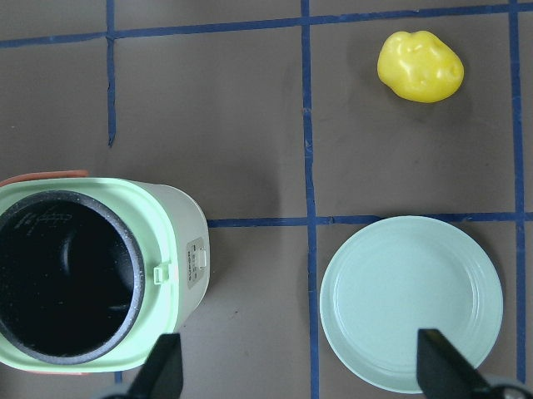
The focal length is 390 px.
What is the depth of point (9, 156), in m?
0.503
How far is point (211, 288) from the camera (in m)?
0.481
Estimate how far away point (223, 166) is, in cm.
47.8
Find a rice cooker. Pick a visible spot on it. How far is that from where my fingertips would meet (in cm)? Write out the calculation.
Where the fingertips would meet: at (296, 338), depth ≈ 16.0 cm
Rice cooker: at (188, 241), depth ≈ 35.9 cm
Forward = object depth - fingertip depth = 35.9 - 16.0 = 19.9 cm
Right of the fingertips ≈ -8.5 cm
Down from the fingertips ≈ -1.9 cm
Total distance = √(forward² + right² + down²) = √(19.9² + (-8.5)² + (-1.9)²) = 21.7 cm
